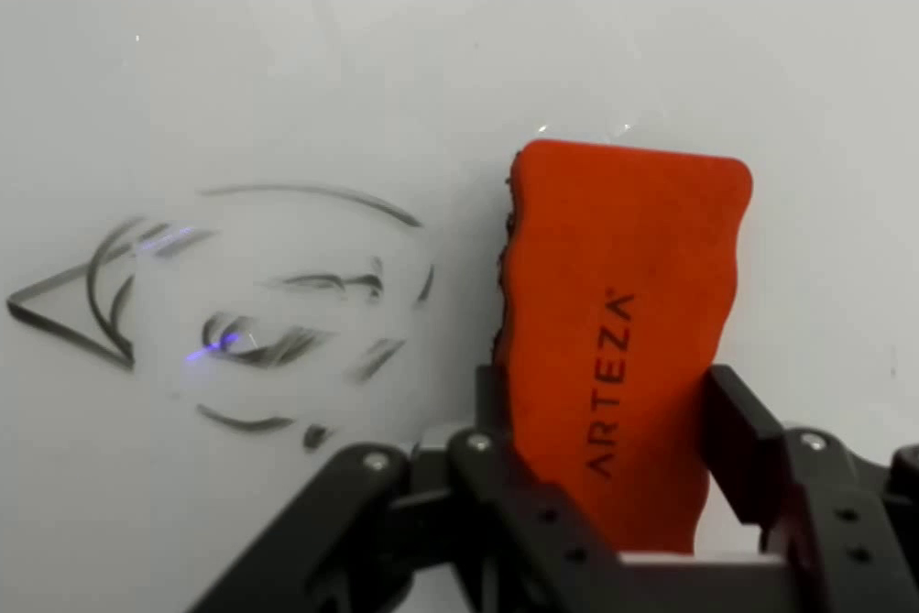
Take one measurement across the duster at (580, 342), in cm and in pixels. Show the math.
Real size ≈ 4.8 cm
Endpoints: (504, 333), (712, 358)
Size in pixels = √((712 − 504)² + (358 − 333)²) = 209 px
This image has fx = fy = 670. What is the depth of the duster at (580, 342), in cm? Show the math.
Depth = focal length × real size / size in pixels = 670 × 4.8 / 209 = 15.4 cm
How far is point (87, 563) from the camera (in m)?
0.221
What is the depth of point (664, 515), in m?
0.161
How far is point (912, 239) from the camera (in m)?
0.206
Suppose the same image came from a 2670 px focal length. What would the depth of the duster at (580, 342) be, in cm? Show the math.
Depth = focal length × real size / size in pixels = 2670 × 4.8 / 209 = 61.3 cm
